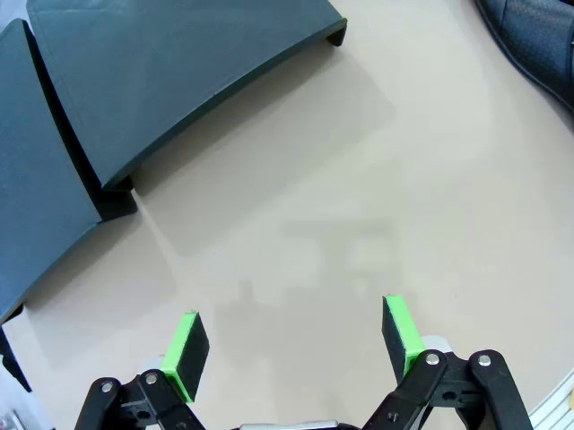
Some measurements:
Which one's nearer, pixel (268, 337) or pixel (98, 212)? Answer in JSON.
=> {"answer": "pixel (98, 212)"}
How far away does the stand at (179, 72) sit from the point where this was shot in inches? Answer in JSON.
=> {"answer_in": 8.0}
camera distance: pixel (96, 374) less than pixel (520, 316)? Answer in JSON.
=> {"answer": false}
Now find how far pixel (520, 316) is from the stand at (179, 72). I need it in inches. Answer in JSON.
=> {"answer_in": 12.7}
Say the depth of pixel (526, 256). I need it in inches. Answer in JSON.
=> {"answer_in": 8.5}
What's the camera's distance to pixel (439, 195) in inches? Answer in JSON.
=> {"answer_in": 9.2}
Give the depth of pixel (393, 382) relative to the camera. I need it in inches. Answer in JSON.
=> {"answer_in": 8.8}
